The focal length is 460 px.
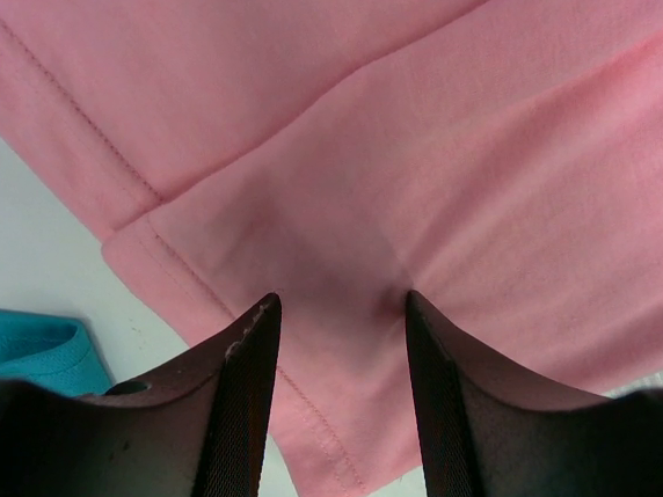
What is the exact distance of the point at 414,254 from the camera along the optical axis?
0.471 ft

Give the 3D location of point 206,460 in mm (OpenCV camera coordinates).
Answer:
(-20, 34, 73)

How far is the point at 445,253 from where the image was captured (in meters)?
0.141

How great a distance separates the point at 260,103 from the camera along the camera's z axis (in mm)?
129

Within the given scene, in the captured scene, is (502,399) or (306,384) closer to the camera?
(502,399)

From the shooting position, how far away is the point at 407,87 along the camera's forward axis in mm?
120

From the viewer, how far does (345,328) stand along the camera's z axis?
0.525 ft

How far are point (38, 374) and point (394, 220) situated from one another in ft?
0.472

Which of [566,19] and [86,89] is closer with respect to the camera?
[566,19]

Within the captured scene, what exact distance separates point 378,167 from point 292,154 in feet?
0.084

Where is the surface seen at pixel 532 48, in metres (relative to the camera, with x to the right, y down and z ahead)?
(0.051, -0.050, 0.111)

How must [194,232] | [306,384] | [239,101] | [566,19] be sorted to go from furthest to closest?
[306,384] > [194,232] > [239,101] > [566,19]

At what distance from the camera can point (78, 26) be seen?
126mm

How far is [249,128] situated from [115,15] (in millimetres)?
46

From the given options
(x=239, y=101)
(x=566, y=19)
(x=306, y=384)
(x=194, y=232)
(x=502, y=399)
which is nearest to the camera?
(x=502, y=399)

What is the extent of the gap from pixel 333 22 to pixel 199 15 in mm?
36

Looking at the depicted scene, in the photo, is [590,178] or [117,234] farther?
[117,234]

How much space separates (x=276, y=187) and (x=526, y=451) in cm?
10.6

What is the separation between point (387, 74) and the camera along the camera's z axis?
120 millimetres

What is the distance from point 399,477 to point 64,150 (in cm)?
18.1

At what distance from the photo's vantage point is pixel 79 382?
0.177m

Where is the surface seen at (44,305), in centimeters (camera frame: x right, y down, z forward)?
(-11.0, 2.2, 17.7)

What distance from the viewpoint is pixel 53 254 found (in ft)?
0.539
